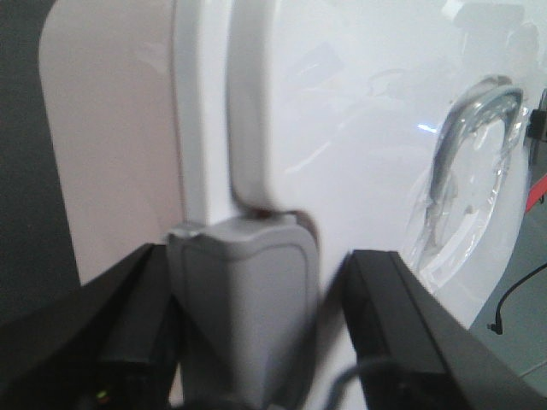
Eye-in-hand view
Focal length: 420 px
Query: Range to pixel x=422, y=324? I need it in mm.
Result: 80 millimetres
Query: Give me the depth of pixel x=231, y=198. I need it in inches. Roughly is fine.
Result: 4 inches
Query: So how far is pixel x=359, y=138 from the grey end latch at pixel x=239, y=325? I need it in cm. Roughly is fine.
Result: 6 centimetres
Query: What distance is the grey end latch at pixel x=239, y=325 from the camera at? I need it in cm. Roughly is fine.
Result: 9 centimetres
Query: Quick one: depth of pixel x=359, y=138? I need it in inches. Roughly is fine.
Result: 4 inches
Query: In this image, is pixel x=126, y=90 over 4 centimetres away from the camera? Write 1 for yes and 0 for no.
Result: 1
